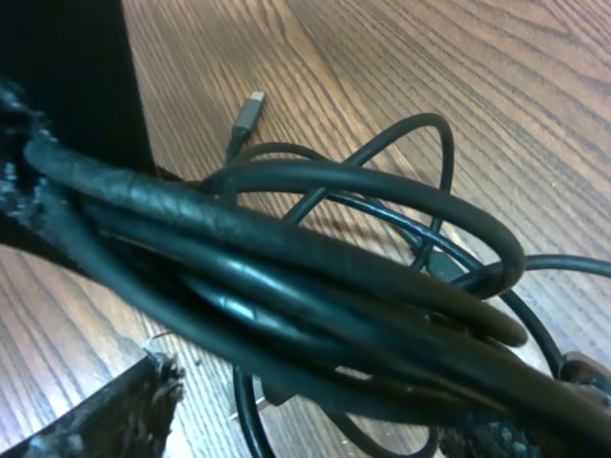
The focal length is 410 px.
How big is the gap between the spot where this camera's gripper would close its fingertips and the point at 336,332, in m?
0.049

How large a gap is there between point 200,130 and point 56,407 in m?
0.165

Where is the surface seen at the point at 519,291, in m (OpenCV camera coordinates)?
(0.101, 0.030, 0.191)

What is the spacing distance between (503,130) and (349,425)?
0.549 feet

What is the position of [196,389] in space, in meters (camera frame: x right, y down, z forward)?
(-0.053, 0.078, 0.201)

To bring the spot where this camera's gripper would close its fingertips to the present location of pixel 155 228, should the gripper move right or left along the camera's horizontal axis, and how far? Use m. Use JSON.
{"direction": "left", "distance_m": 0.020}

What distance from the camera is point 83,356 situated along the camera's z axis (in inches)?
8.44

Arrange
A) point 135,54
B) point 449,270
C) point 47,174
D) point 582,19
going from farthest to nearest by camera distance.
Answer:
point 135,54 > point 582,19 > point 449,270 > point 47,174

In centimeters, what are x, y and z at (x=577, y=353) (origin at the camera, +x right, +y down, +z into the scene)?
(12.1, 5.5, 17.9)

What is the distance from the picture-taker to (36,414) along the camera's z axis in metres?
0.209

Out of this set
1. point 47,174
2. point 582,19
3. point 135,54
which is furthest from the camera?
point 135,54

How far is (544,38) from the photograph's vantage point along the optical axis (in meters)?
0.228

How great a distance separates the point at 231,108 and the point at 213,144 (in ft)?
0.082

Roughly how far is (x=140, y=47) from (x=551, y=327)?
287 mm

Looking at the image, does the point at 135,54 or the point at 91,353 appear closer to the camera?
the point at 91,353

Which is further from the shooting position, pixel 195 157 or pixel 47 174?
pixel 195 157

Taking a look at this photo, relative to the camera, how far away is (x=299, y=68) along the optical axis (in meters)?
0.246

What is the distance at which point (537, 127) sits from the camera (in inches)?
8.41

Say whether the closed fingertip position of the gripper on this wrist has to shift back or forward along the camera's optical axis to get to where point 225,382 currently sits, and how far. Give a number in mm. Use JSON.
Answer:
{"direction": "forward", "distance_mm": 105}

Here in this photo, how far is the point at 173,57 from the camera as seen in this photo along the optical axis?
0.863 feet

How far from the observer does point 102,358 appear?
0.213 metres

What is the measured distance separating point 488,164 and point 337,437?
15.3 centimetres

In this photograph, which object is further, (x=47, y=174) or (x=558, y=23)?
(x=558, y=23)

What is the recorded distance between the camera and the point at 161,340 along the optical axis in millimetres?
211

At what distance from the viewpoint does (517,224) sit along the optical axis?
200 mm

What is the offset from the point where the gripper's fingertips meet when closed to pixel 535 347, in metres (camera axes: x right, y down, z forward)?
(0.102, 0.019, 0.088)

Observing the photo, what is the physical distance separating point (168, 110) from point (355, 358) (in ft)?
0.773
